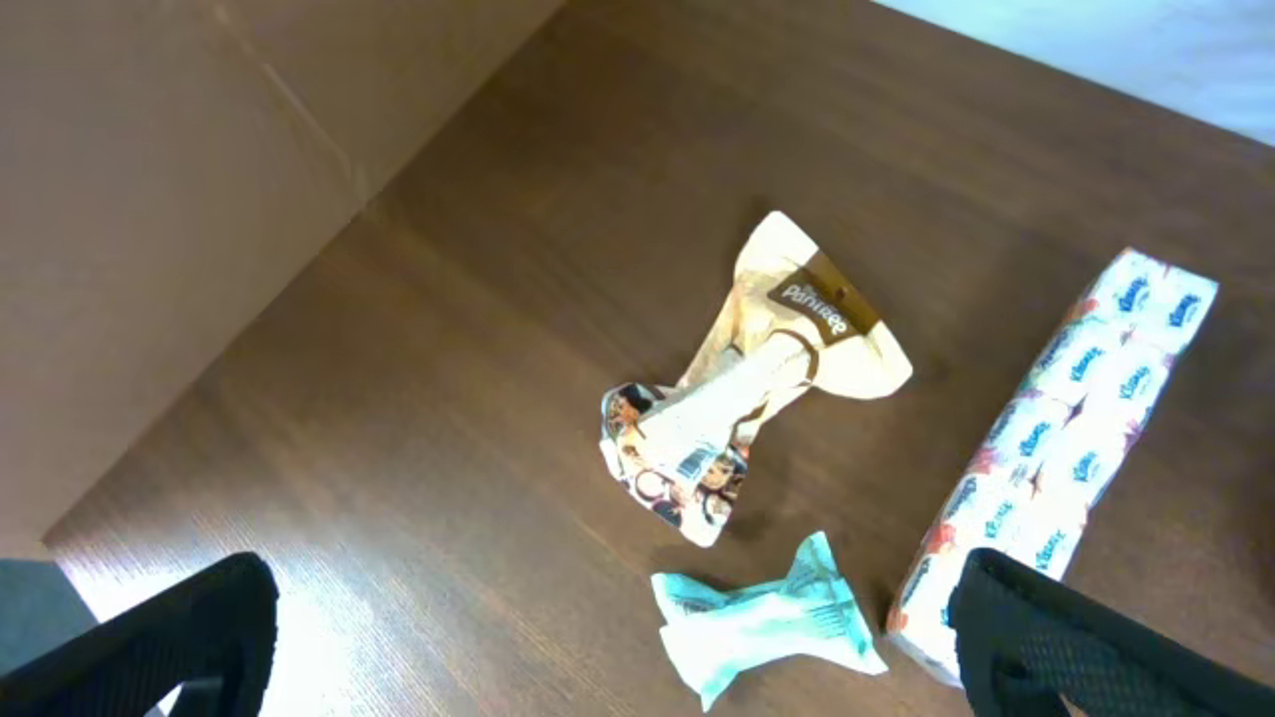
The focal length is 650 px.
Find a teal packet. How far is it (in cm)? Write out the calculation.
Pixel: (793, 616)
Endpoints: (666, 650), (853, 601)
Size in pixels = √((853 - 666)² + (650 - 601)²) = 193 px
Physical size ≈ 11.4 cm
Depth = focal length × physical size / size in pixels = 650 × 11.4 / 193 = 38.4 cm
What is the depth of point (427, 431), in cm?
49.6
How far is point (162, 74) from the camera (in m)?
0.411
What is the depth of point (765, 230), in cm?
47.9
